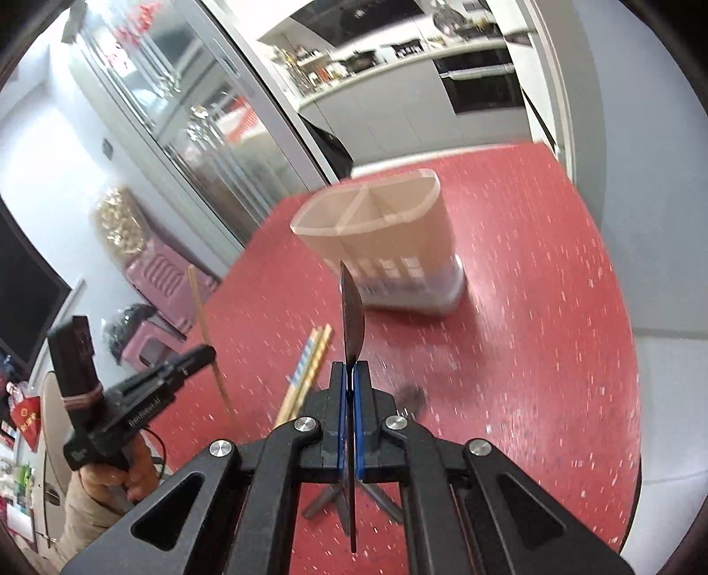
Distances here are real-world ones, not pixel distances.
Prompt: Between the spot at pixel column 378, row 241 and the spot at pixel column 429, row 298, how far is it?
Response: Around 88 mm.

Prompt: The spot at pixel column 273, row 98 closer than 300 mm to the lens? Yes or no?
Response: No

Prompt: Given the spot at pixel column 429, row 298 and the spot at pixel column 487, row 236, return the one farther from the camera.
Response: I'd go with the spot at pixel column 487, row 236.

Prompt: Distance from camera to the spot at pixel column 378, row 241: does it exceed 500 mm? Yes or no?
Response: No

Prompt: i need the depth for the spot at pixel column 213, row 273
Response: The depth is 1529 mm.

